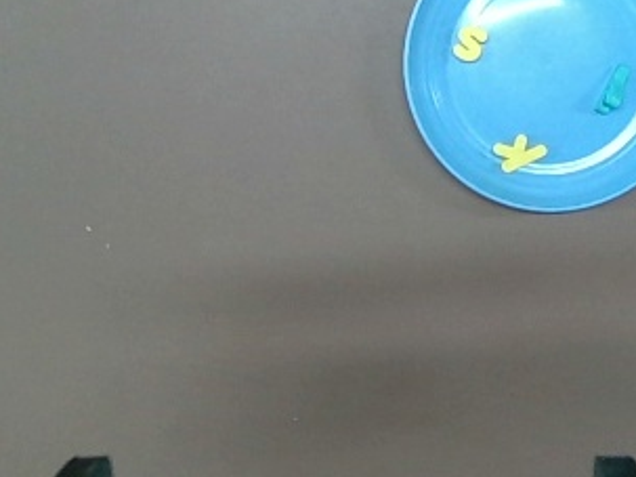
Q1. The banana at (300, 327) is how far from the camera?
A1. I don't see a banana.

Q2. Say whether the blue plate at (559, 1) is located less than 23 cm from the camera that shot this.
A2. No

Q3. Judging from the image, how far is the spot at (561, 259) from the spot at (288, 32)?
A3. 24.8 cm

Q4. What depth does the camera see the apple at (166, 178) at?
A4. I don't see the apple anywhere in the frame.

